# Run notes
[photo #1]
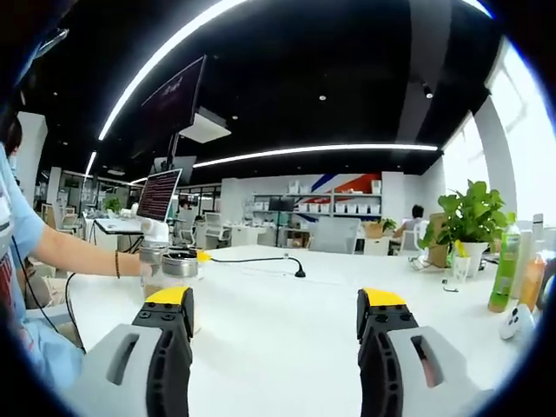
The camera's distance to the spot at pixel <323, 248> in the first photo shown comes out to 5.3 ft.
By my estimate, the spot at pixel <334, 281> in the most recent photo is 1.7 ft from the camera.
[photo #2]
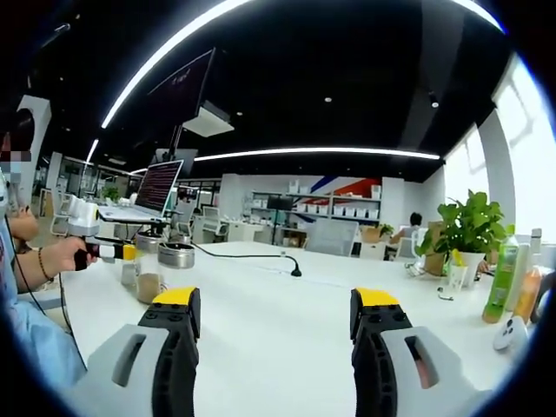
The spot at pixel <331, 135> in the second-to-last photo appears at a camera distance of 11.8 ft.
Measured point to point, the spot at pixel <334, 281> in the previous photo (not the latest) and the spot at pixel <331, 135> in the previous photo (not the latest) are 12.2 ft apart.
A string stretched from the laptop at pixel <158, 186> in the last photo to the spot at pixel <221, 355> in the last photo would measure 2.4 ft.
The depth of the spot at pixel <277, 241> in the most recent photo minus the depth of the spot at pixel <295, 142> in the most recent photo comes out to 3.6 ft.
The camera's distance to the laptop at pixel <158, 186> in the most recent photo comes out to 2.2 ft.
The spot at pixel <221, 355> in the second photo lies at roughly 0.5 ft from the camera.
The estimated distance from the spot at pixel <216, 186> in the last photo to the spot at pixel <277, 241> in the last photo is 8.5 ft.
